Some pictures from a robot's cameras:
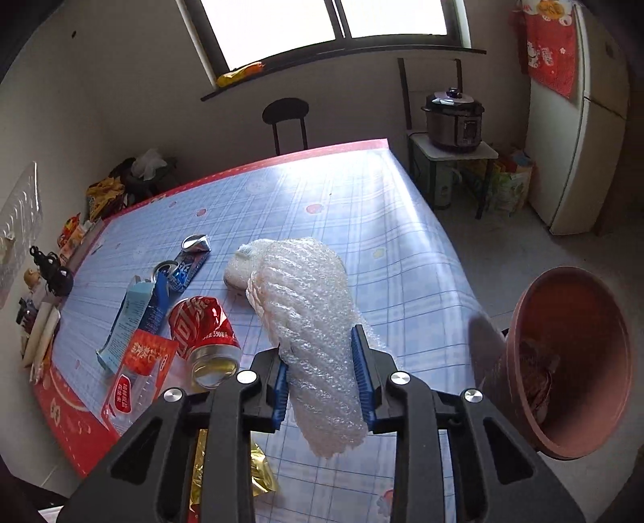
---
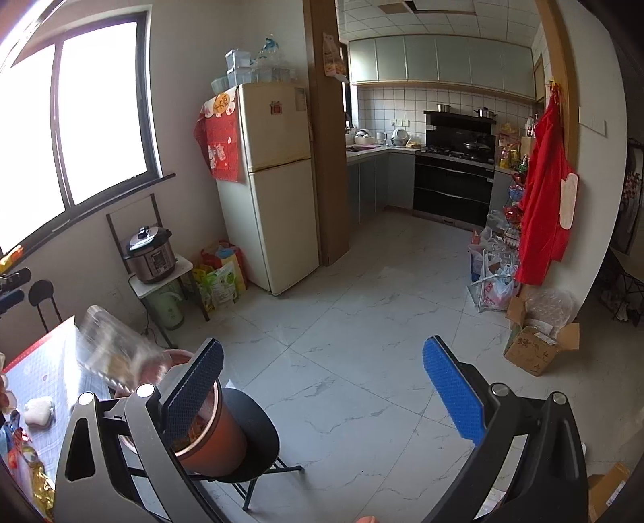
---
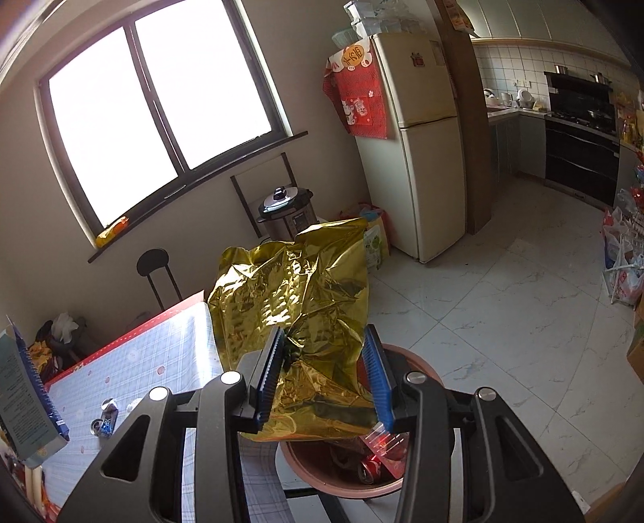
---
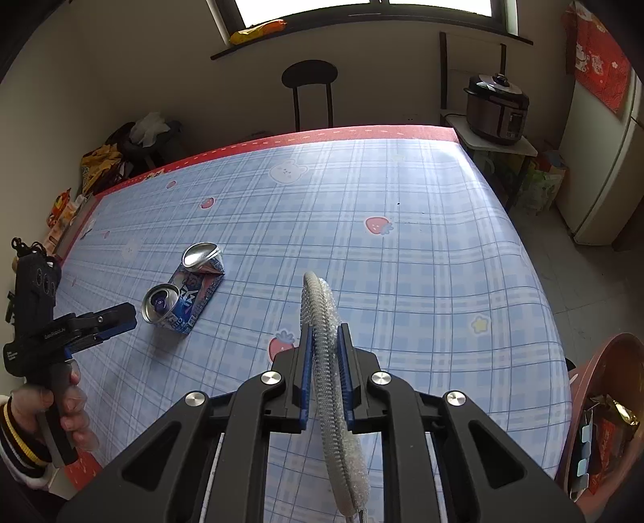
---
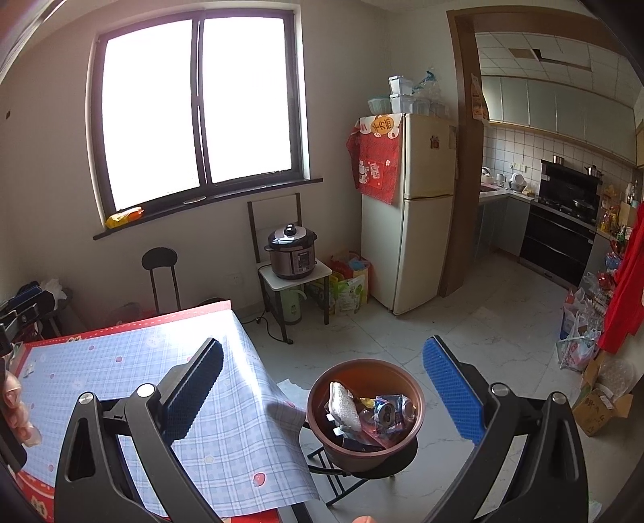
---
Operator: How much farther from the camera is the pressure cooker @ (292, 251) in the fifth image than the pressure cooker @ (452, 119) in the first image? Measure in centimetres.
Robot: 56.0 cm
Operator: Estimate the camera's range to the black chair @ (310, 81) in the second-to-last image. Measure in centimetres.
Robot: 79.0 cm
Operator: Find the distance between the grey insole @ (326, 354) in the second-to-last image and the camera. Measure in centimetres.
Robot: 10.9 cm
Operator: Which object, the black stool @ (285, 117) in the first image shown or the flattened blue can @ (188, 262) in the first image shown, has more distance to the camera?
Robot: the black stool
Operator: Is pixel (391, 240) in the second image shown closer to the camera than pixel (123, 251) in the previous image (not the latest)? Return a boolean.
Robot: false
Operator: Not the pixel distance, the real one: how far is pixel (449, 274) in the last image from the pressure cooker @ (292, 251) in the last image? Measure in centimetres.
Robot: 127.9 cm
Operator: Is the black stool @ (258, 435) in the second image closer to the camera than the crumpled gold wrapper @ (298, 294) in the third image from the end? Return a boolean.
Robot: false
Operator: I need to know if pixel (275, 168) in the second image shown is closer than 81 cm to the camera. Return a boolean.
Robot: false
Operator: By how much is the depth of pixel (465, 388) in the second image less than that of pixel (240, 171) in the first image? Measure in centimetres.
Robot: 49.3 cm
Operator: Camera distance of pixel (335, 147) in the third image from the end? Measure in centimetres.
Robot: 151.4 cm
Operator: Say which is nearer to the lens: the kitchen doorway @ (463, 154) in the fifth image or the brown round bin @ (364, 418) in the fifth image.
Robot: the brown round bin
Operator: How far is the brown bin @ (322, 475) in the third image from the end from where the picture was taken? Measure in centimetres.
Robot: 27.5 cm
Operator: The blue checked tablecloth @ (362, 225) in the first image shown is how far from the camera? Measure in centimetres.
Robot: 32.6 cm
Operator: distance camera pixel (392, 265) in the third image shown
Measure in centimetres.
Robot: 160.6 cm
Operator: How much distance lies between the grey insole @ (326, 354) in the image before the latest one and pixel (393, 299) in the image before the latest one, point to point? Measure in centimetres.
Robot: 12.2 cm
